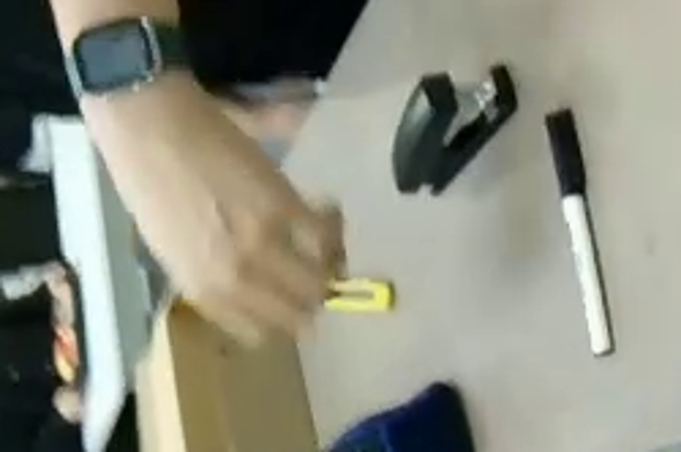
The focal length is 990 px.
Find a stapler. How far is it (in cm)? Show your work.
Location: (453, 121)
Edges: (396, 176), (494, 66)
Size in pixels = √((494 - 396)² + (176 - 66)²) = 147 px
True size ≈ 9.7 cm
Distance = focal length × true size / size in pixels = 990 × 9.7 / 147 = 65.3 cm
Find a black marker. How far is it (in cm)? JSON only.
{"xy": [562, 132], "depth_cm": 53.4}
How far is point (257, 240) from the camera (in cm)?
51.8
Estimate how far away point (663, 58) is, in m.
0.458
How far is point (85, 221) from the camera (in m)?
2.482
